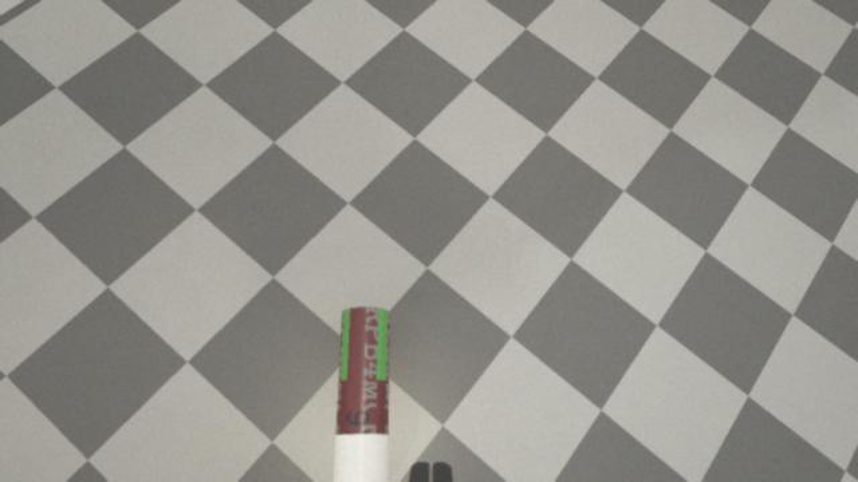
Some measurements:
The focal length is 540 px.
pointing at the surface at (118, 279): required horizontal and vertical move
Round it.
Answer:
Left: 12 cm and up: 2 cm
how far in front of the tool tip is the battery at pixel (363, 396), along the approach
Round it.
Answer:
3 cm
To point the jaws dead-on at the surface at (451, 149), how much should they move horizontally and vertically in the end effector's frame? Round it.
Answer:
Right: 1 cm and up: 6 cm
Work out how far the gripper fingertips are from the surface at (377, 388). Round it.
Answer:
4 cm
Would the surface at (118, 279) remain out ahead of the end effector after it moves 3.1 cm forward? Write 1 for yes and 0 for no.
Answer:
1
